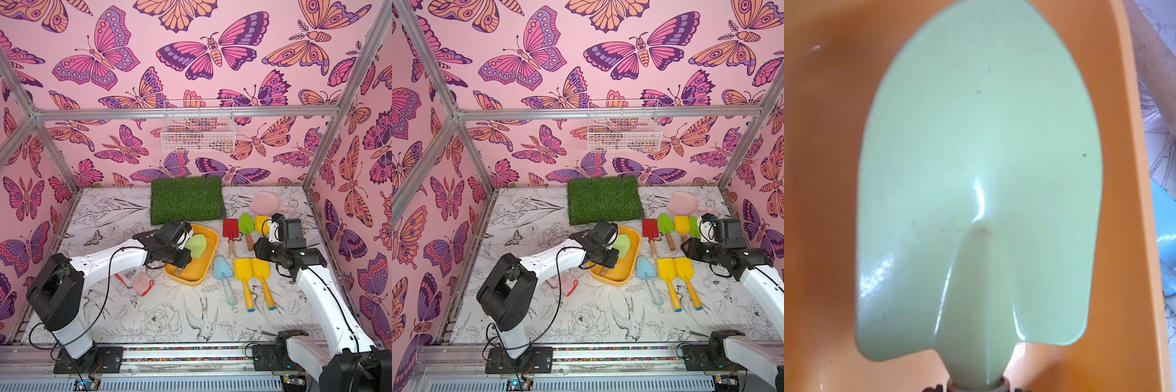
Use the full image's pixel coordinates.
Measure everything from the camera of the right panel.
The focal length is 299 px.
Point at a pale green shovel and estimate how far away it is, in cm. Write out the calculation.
Pixel: (978, 161)
Opposite edges: (858, 176), (1100, 203)
Apparent span = sqrt((1100 - 858)^2 + (203 - 176)^2) = 244 px
Actual span ≈ 6.2 cm
Depth = focal length * actual span / apparent span = 299 * 6.2 / 244 = 7.6 cm
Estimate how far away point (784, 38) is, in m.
0.130
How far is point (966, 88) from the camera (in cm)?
7.2
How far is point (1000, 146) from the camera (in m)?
0.074
